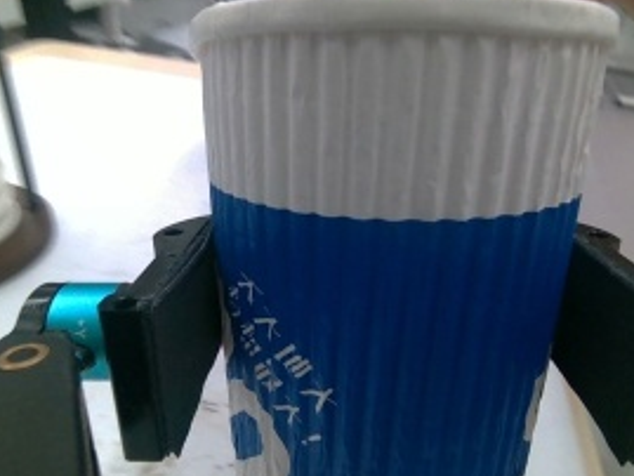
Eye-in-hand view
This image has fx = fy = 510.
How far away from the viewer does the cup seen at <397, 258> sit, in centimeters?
6.6 centimeters.
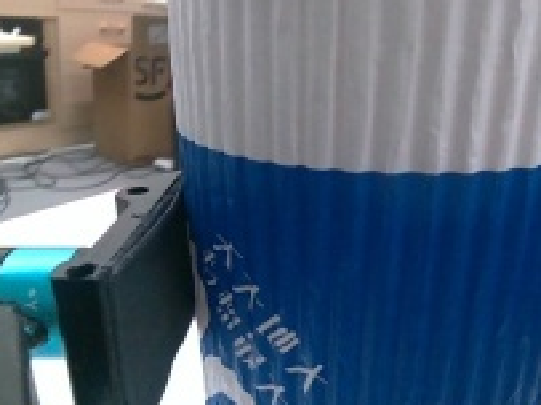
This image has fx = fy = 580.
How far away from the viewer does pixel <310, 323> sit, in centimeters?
7.3 centimeters.
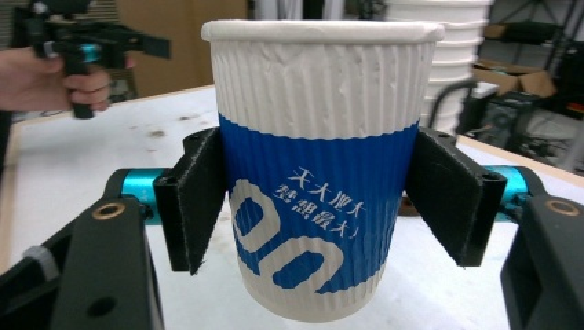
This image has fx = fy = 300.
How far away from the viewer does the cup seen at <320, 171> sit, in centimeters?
7.4 centimeters.
